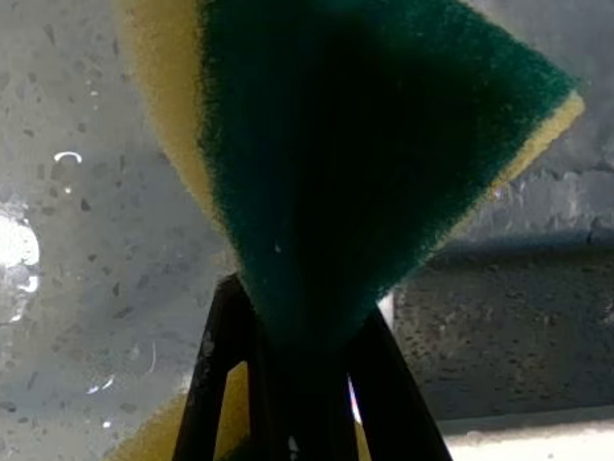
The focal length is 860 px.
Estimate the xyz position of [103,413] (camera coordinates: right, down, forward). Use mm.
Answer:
(-54, 49, 221)

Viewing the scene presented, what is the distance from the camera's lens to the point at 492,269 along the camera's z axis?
0.466 m

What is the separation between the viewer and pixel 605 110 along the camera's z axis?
1.579ft

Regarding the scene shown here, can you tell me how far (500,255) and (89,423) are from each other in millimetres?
299

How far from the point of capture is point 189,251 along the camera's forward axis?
0.221m

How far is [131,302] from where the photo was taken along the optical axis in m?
0.219

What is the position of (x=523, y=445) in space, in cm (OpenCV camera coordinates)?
(6.1, 6.2, 24.9)

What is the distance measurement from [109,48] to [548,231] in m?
0.320

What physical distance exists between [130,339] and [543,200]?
30.9 centimetres

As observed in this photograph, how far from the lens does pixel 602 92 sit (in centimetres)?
48.0

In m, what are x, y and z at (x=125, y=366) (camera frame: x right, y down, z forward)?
(-0.048, 0.036, 0.221)

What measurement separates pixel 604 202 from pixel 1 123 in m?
0.360

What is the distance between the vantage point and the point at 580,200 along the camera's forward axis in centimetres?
48.0

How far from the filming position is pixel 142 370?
0.729 ft

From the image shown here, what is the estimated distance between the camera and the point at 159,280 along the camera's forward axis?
22.0 cm

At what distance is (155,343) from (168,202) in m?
0.037

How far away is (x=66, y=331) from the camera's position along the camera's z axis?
21.7 cm
